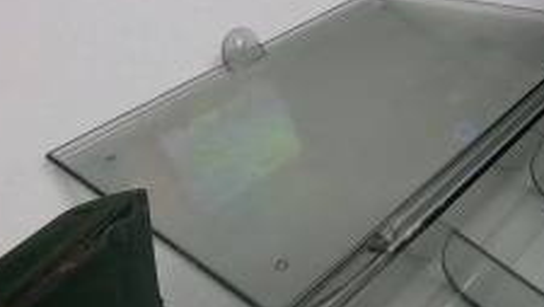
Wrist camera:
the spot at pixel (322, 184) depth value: 0.195 m
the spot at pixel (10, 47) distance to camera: 0.254 m
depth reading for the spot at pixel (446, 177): 0.139 m
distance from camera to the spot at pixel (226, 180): 0.197 m
